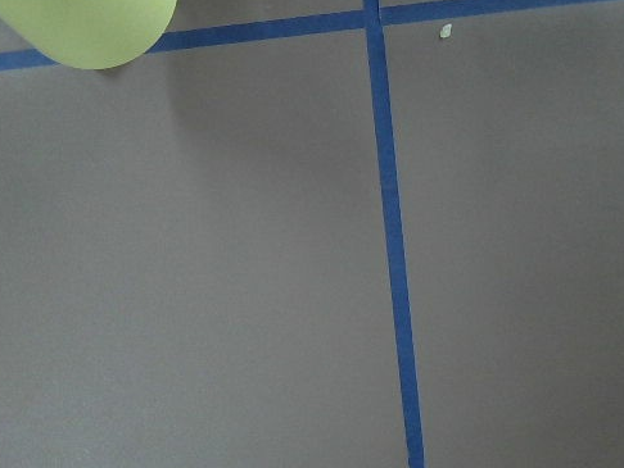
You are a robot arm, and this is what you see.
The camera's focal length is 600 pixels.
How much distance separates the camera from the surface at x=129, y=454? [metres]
~0.353 metres

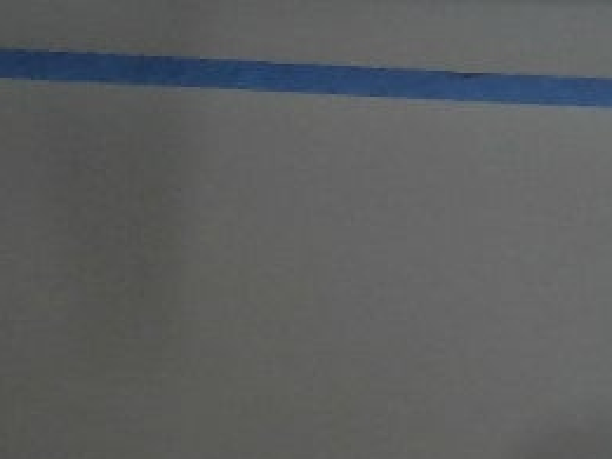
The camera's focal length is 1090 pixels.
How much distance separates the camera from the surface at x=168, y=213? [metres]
~0.299 metres

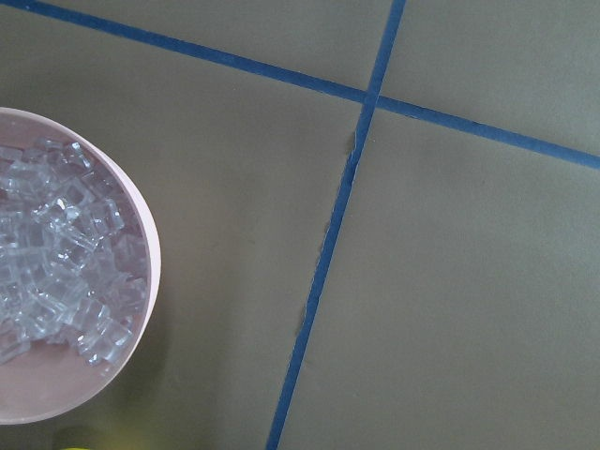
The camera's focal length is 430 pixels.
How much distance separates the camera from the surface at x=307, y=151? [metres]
~0.358 metres

